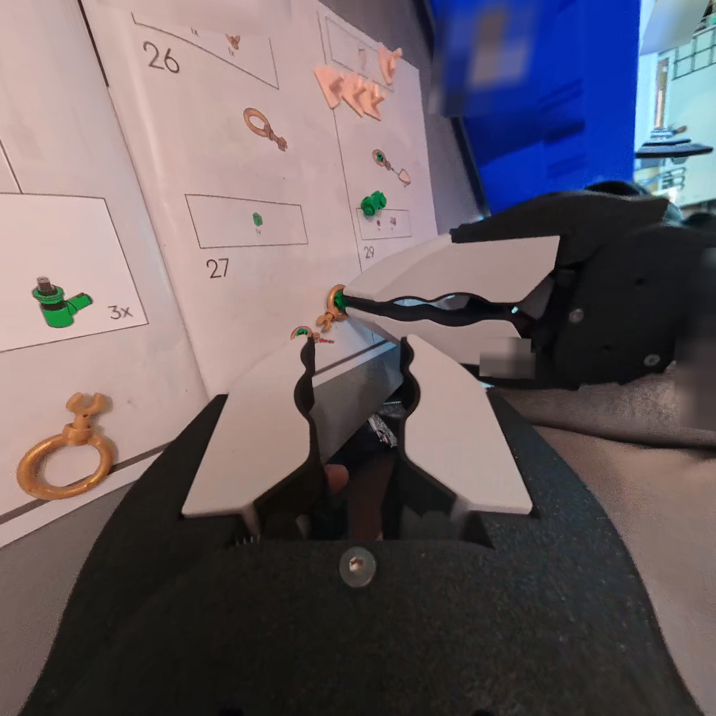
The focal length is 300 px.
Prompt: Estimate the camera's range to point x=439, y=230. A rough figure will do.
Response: 24 centimeters

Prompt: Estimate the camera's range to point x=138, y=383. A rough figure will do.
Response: 10 centimeters

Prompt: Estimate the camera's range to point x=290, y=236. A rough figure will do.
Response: 14 centimeters

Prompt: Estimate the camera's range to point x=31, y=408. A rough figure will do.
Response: 8 centimeters

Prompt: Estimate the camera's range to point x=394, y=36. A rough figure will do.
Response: 19 centimeters

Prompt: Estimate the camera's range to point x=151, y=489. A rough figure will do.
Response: 7 centimeters

